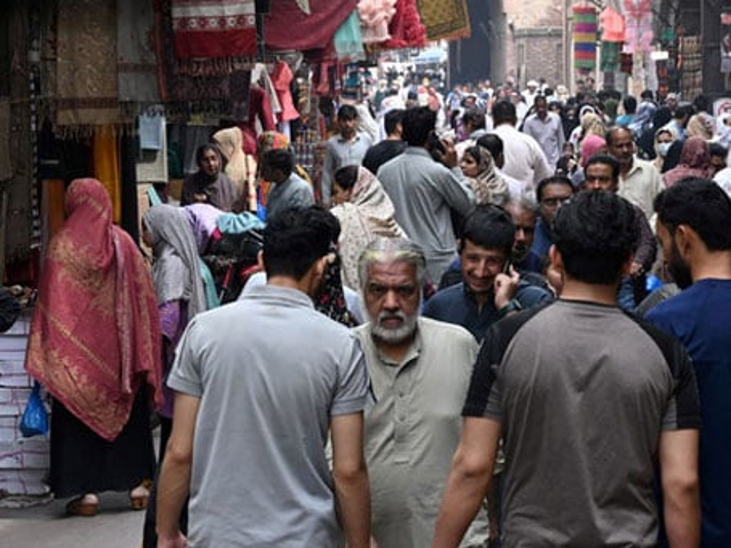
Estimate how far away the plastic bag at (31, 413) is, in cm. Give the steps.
Endpoints: (36, 383), (35, 436)
True size ≈ 26.8 cm
Size in the image = sqrt((36 - 35)^2 + (436 - 383)^2) = 53 px
Focal length ≈ 3340 px
Depth = focal length * true size / size in the image = 3340 * 26.8 / 53 = 1688.9 cm
